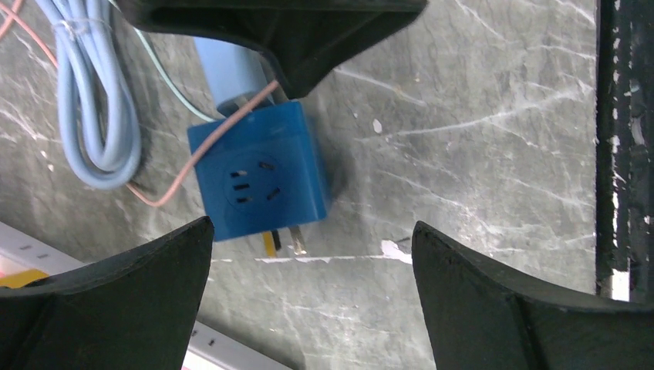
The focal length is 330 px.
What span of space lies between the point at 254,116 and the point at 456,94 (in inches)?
5.07

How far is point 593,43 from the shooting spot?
201 mm

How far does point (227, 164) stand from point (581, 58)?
8.60 inches

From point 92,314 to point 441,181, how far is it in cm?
19.0

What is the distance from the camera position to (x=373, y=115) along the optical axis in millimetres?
213

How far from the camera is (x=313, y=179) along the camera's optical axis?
0.525ft

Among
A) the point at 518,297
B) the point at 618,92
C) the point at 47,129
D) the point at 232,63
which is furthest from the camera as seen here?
the point at 47,129

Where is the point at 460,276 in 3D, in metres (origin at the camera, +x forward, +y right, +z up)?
(0.094, 0.038, -0.025)

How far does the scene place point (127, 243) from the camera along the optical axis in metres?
0.230

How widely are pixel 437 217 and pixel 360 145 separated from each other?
0.068m

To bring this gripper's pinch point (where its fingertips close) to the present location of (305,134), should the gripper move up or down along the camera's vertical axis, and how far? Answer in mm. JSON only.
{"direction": "up", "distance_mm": 43}

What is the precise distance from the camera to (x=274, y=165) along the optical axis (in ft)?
0.523

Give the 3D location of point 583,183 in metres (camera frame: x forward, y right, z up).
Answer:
(0.206, 0.161, 0.002)

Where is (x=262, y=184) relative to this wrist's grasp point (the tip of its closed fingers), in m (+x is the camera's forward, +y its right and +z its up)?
(0.011, -0.024, 0.019)

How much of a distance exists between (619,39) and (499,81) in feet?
0.239

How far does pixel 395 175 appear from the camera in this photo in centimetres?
21.4

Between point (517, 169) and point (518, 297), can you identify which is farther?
point (517, 169)

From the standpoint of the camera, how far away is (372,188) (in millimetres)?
216

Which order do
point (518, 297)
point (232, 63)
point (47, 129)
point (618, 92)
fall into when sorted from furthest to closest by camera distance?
point (47, 129) > point (618, 92) > point (232, 63) > point (518, 297)

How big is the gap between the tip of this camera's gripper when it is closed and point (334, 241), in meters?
0.074

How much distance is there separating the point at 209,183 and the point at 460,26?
177mm

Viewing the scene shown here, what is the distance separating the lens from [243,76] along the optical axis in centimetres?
17.0

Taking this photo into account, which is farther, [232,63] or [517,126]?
[517,126]

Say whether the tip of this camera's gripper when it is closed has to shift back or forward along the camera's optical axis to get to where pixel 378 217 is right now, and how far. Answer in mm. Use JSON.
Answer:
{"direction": "forward", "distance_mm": 67}

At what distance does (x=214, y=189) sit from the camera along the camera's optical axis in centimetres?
16.2

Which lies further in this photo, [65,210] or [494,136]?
[65,210]

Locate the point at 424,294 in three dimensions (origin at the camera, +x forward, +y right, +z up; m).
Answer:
(0.127, 0.038, -0.041)
